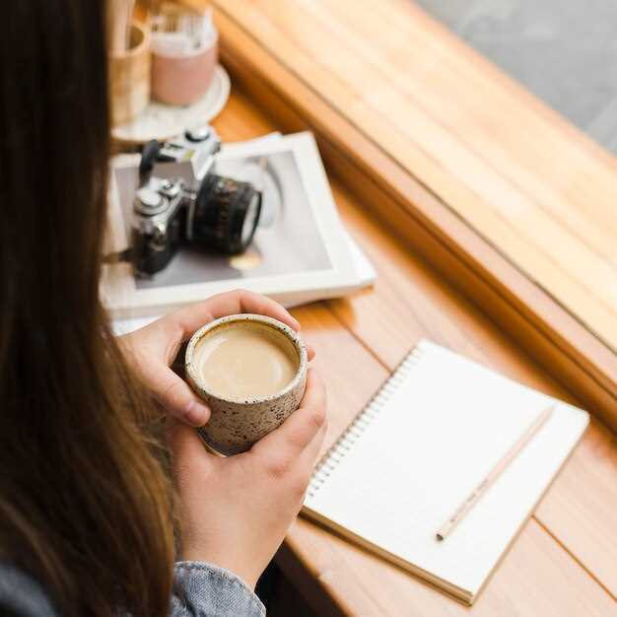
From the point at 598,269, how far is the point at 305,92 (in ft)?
1.37

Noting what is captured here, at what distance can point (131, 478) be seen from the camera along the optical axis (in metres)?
0.51

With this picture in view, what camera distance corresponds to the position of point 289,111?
1.02 metres

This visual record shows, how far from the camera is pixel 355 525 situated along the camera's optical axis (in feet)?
2.21

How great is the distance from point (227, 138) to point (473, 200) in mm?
323

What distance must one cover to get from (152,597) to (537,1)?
0.83m

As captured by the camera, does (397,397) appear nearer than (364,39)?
Yes

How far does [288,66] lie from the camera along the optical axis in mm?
1048

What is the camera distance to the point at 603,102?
95 centimetres

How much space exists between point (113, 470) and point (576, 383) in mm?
480

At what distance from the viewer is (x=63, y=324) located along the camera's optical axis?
44 centimetres

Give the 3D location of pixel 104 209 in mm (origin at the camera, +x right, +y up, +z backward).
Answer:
(-111, 54, -439)

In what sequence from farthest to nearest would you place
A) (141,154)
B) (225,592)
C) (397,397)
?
(141,154) > (397,397) > (225,592)

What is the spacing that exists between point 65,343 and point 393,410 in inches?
15.2

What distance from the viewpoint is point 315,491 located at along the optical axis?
0.70 meters

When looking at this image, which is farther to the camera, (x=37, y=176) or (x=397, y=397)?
(x=397, y=397)

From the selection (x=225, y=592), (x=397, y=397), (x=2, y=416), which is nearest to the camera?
(x=2, y=416)

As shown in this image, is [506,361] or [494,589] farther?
[506,361]

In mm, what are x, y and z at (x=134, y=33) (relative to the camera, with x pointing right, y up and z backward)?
(-206, 326, -954)

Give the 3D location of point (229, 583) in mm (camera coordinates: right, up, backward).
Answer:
(-57, -197, -576)

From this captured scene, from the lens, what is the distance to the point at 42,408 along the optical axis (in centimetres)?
47

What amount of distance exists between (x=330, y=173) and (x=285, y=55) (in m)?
0.19

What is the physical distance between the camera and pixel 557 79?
3.25 feet
